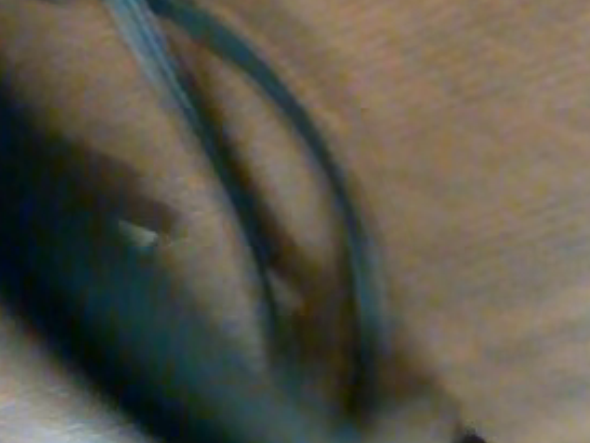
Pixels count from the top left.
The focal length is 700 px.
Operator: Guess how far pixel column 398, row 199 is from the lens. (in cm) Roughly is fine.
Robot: 9 cm
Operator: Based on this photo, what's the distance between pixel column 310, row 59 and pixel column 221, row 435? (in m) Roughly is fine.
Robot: 0.05 m
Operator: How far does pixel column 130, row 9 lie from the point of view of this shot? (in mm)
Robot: 99 mm
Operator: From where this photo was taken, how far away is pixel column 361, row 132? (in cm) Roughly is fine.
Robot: 9 cm
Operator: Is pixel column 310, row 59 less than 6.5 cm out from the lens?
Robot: no
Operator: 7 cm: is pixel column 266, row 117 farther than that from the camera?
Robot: yes
